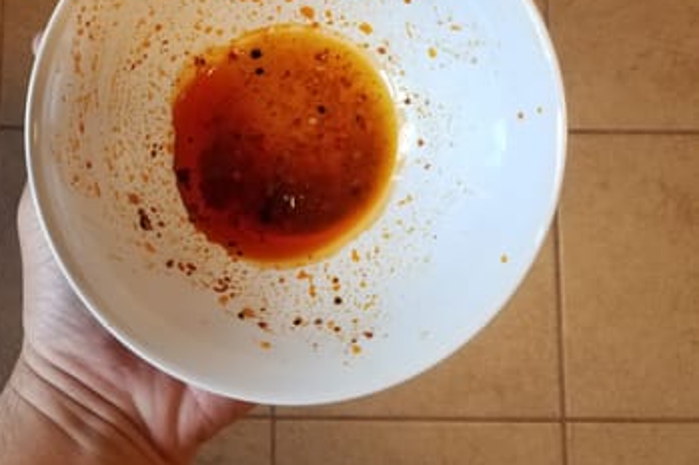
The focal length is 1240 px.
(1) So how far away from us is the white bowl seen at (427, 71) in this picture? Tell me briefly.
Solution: Its depth is about 438 mm.
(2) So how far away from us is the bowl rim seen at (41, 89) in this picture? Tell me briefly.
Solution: Its depth is about 400 mm.
